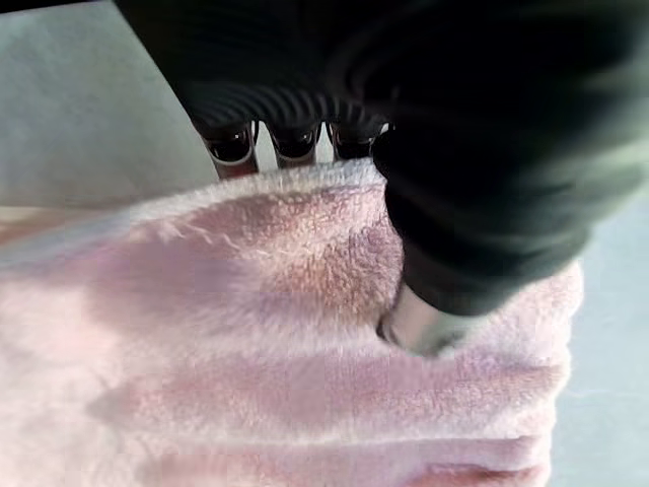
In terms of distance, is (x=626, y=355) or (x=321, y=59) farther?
(x=626, y=355)

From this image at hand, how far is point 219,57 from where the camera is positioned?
0.220 ft

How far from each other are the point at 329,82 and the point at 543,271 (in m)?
0.06

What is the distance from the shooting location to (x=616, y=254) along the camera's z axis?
275 mm

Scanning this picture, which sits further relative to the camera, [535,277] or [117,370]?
[117,370]

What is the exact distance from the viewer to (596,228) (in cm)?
26.2

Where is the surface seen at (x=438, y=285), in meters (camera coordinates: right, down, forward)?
(0.027, 0.006, 0.080)

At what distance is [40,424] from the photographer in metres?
0.17

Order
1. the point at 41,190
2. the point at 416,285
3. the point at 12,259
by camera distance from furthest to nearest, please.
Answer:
the point at 41,190
the point at 12,259
the point at 416,285

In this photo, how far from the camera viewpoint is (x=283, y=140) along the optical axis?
0.403ft

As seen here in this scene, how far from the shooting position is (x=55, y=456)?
0.558ft

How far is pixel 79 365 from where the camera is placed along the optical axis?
0.17 m

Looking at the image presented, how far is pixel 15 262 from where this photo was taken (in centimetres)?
15.2

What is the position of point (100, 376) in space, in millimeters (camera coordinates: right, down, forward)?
(-120, 60, 167)

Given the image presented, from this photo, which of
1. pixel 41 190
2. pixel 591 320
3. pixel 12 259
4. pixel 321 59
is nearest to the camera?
pixel 321 59

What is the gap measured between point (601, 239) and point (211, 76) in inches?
12.67

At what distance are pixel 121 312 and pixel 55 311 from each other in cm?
3.3

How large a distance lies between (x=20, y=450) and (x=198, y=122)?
0.20m

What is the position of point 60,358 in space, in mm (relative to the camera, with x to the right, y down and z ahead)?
(-139, 50, 163)

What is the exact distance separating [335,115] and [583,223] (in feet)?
0.20

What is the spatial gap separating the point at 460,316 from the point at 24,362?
0.21 metres

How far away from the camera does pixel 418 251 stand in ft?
0.24

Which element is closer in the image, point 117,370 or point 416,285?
point 416,285
